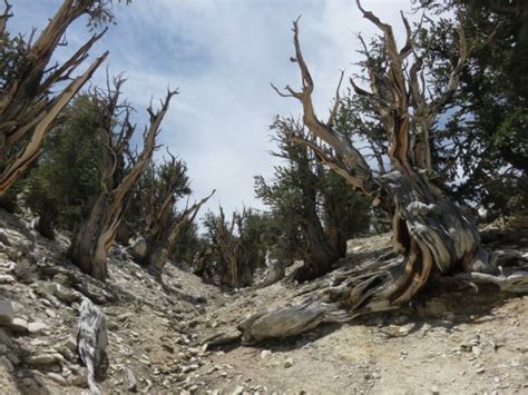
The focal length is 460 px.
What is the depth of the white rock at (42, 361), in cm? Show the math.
Edge pixels: (25, 363), (59, 357)
Real size: about 25.2 cm
Apparent size = sqrt((59 - 25)^2 + (363 - 357)^2) = 35 px
Depth = focal length * real size / apparent size = 460 * 25.2 / 35 = 331.2 cm
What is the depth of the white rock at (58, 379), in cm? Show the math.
Edge pixels: (47, 373), (66, 384)
Real size: about 16.0 cm
Apparent size = sqrt((66 - 47)^2 + (384 - 373)^2) = 22 px
Depth = focal length * real size / apparent size = 460 * 16.0 / 22 = 334.5 cm
